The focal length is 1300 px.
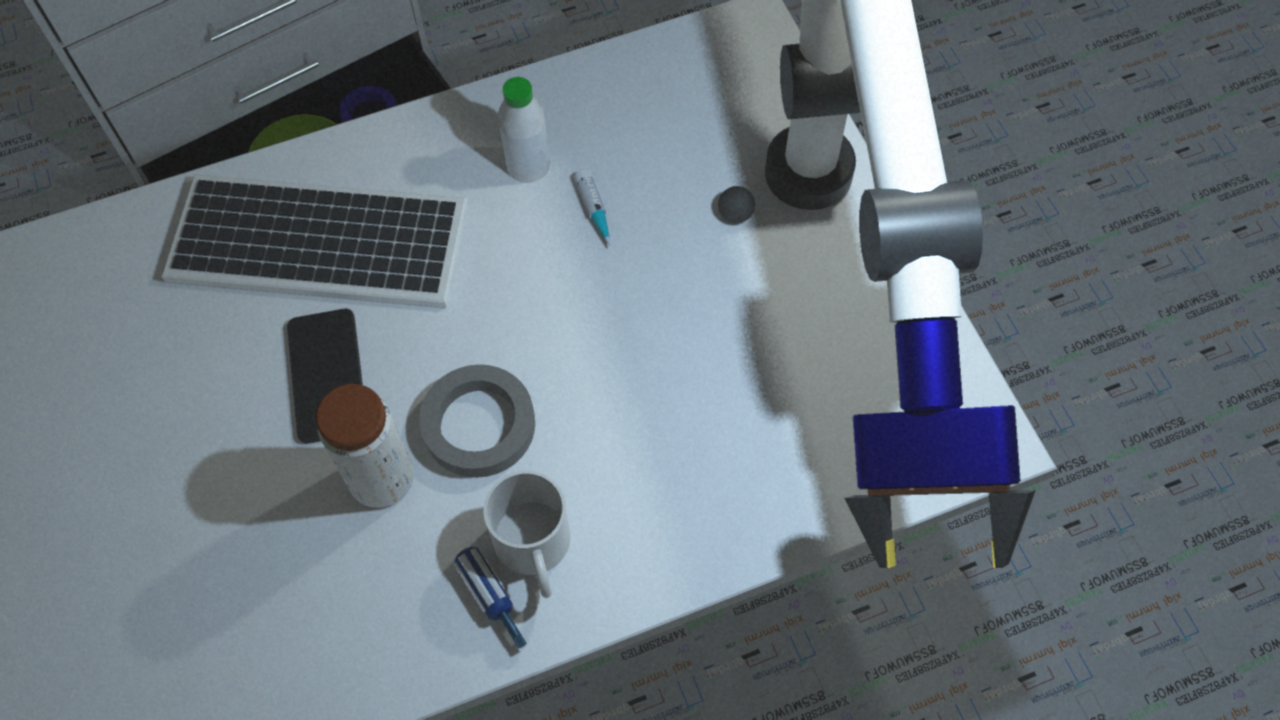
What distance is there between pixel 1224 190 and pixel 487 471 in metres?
1.825

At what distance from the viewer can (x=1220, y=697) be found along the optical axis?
2053mm

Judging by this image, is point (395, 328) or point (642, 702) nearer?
point (395, 328)

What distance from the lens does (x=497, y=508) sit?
1208 millimetres

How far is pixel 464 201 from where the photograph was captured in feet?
4.559

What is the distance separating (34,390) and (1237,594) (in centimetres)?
182.7

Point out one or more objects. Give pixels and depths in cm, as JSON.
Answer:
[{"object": "jar", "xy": [365, 445], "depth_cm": 112.2}]

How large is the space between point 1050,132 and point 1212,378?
58.0 cm

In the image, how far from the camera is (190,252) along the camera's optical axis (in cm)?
135.9

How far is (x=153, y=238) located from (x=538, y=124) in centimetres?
43.4

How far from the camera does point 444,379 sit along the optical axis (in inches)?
50.46

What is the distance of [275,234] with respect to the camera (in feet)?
4.490

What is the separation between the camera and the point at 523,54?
8.703 feet

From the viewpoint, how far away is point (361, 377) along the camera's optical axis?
1303mm

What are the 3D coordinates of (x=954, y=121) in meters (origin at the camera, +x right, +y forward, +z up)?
(0.623, 2.567, 0.473)

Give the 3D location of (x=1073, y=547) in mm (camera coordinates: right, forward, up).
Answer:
(725, 2167, -314)

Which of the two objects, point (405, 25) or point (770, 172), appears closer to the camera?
point (770, 172)

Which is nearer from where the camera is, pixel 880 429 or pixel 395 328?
pixel 880 429
